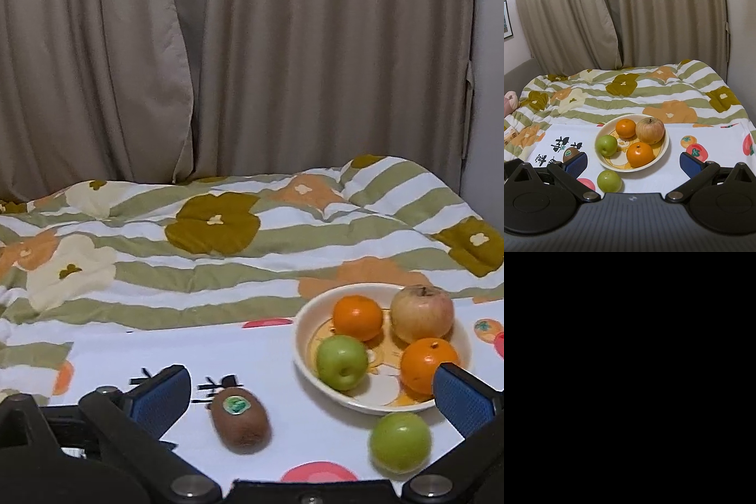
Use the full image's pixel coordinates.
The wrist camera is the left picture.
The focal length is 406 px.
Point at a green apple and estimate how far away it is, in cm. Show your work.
Location: (342, 362)
Opposite edges: (316, 352), (367, 374)
Apparent size = sqrt((367 - 316)^2 + (374 - 352)^2) = 56 px
Actual size ≈ 5.3 cm
Depth = focal length * actual size / apparent size = 406 * 5.3 / 56 = 38.4 cm
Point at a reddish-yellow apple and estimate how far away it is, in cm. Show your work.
Location: (422, 313)
Opposite edges: (390, 318), (453, 307)
Apparent size = sqrt((453 - 390)^2 + (318 - 307)^2) = 64 px
Actual size ≈ 7.1 cm
Depth = focal length * actual size / apparent size = 406 * 7.1 / 64 = 45.0 cm
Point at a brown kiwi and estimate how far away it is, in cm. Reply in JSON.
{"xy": [240, 420], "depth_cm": 32.9}
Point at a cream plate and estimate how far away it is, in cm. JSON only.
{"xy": [304, 335], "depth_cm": 44.8}
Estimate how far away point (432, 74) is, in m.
1.348
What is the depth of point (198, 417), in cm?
37.0
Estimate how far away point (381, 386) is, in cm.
40.1
